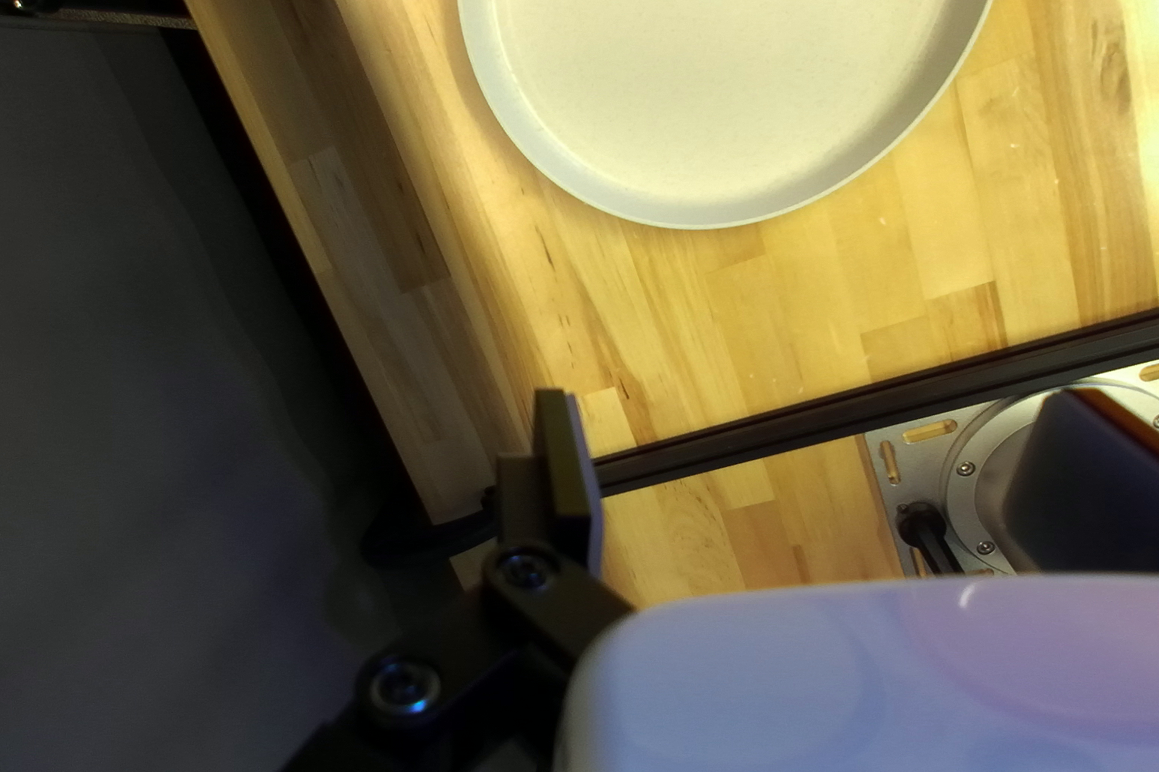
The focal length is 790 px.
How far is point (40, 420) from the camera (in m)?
0.412
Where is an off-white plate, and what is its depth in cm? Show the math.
Location: (699, 111)
Endpoints: (495, 114), (923, 114)
Size in pixels = 923 - 495 = 428 px
Real size ≈ 21.4 cm
Distance from the camera = focal length × real size / size in pixels = 790 × 21.4 / 428 = 39.5 cm
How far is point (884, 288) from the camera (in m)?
0.436
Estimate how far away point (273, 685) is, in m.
0.515
